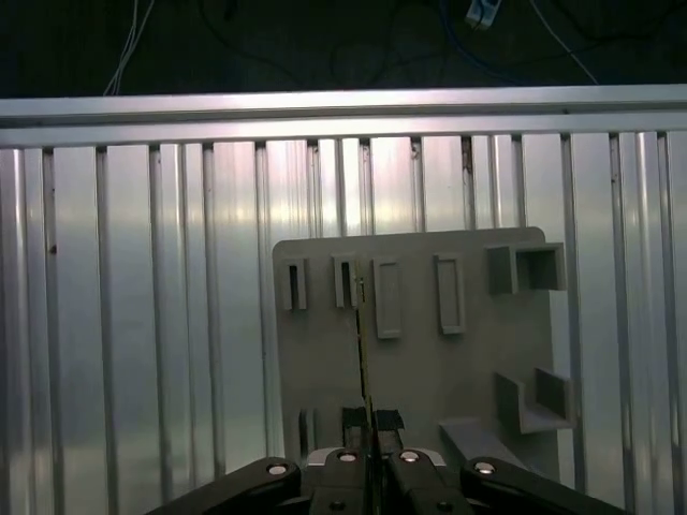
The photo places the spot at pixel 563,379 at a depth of 288 millimeters.
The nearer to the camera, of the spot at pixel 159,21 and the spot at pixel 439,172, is the spot at pixel 439,172.
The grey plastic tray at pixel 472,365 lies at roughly 318 millimeters from the camera.
